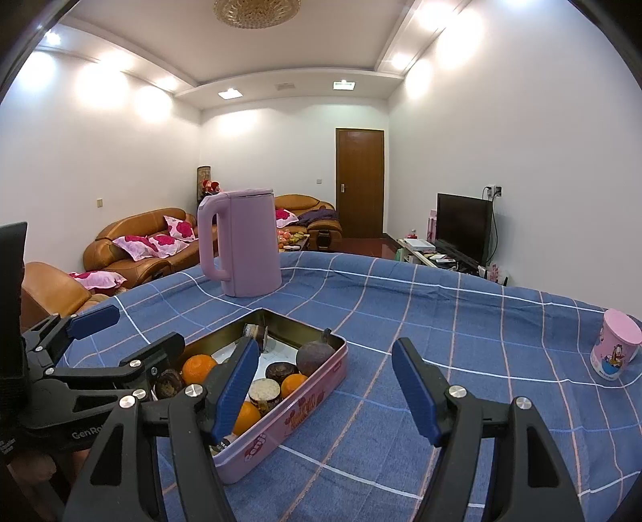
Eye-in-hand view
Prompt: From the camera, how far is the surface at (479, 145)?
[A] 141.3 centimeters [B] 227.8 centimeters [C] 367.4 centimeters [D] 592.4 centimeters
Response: A

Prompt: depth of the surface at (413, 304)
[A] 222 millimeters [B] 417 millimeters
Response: B

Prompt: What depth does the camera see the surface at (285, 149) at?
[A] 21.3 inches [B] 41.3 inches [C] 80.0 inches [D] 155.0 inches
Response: D

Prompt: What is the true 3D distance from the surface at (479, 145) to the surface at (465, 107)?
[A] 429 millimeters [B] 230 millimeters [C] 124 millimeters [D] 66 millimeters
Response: A

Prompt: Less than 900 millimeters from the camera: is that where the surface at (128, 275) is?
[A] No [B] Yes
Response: A

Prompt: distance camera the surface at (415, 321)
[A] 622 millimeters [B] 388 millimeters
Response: B

